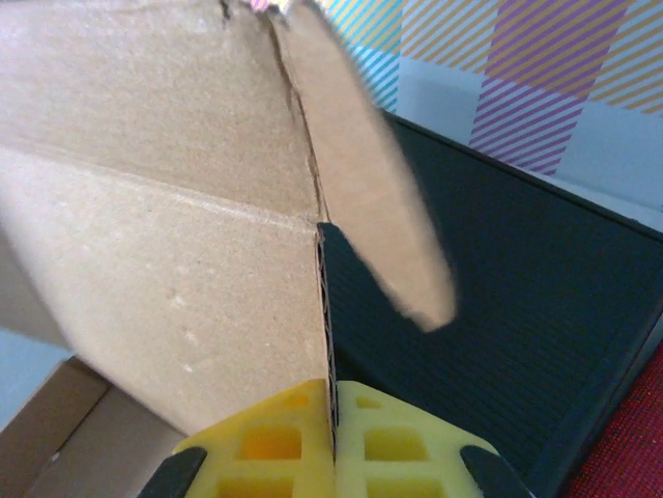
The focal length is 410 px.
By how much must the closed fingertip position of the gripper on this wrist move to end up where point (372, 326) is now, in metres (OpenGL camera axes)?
(0.024, -0.007, -0.136)

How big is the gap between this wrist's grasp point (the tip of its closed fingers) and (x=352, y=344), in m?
0.132

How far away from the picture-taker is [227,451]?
0.064m

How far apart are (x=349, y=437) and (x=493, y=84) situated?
38.3cm

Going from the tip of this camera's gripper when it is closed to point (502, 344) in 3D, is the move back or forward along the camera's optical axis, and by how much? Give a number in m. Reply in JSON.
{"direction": "forward", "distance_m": 0.121}

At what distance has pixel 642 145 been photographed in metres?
0.327

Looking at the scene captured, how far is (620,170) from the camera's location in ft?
1.147

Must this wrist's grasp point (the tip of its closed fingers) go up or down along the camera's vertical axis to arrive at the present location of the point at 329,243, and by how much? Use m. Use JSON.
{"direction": "up", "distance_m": 0.040}

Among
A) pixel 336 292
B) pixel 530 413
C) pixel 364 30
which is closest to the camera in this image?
pixel 530 413

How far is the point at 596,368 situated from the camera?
0.202 m

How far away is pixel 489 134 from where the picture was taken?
403mm

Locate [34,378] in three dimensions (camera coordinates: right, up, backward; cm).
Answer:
(-21.6, -9.4, -29.8)

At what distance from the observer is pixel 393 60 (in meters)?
0.415

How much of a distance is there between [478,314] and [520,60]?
0.794 ft

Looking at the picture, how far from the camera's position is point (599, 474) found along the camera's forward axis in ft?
0.657

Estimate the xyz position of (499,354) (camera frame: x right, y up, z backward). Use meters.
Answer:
(0.090, -0.054, -0.211)

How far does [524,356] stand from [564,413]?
31mm

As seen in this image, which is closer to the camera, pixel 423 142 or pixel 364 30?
pixel 423 142

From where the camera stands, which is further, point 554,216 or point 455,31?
point 455,31

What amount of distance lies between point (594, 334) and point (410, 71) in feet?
1.004

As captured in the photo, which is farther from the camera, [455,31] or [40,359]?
[455,31]

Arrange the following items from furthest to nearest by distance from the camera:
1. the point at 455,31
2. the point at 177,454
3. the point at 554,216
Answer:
the point at 455,31 > the point at 554,216 > the point at 177,454

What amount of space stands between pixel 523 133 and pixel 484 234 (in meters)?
0.176

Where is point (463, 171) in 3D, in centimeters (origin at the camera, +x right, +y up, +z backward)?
(10.2, 5.9, -30.4)

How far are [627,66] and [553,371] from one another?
0.247 m

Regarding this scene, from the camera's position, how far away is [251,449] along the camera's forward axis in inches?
2.77

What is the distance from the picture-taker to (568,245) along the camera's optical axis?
0.252 meters
